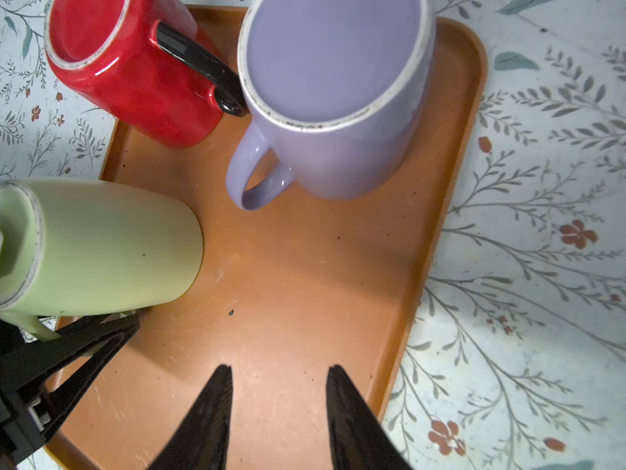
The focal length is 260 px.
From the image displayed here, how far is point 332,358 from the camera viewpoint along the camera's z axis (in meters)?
0.17

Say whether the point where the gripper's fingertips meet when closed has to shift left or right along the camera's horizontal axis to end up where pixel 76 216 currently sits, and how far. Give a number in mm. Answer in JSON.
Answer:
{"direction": "left", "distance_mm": 103}

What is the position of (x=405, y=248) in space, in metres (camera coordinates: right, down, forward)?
(0.056, 0.007, 0.171)

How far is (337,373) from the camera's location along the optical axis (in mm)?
86

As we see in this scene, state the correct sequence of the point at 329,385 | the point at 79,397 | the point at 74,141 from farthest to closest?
the point at 74,141 → the point at 79,397 → the point at 329,385

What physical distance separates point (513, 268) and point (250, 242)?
16.0cm

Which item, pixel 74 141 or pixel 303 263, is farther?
pixel 74 141

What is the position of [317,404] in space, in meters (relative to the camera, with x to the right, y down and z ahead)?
(0.001, 0.102, 0.174)

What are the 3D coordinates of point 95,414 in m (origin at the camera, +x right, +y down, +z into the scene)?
(-0.189, 0.146, 0.208)

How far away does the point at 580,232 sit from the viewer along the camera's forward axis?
0.522 ft

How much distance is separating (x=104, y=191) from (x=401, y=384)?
20.5 cm

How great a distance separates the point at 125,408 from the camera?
0.20 m

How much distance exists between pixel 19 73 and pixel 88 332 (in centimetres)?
33.7

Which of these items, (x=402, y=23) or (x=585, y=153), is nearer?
(x=402, y=23)

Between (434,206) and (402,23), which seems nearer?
(402,23)

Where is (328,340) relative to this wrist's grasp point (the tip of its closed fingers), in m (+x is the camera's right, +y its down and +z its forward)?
(0.022, 0.016, 0.081)

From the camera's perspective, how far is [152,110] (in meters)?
0.16

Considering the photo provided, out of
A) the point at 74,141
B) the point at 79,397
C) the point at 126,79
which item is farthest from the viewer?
the point at 74,141

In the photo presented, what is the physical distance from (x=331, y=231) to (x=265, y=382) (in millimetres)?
108

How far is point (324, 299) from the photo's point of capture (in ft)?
0.58

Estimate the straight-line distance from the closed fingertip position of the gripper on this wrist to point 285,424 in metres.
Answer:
0.11

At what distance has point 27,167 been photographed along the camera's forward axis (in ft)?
0.83

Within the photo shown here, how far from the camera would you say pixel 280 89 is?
4.05 inches

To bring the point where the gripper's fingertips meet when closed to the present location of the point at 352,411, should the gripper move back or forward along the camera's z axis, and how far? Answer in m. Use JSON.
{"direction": "back", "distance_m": 0.024}

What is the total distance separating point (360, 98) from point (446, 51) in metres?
0.12

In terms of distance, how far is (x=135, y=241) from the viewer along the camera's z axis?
5.58 inches

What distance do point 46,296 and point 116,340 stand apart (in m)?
0.08
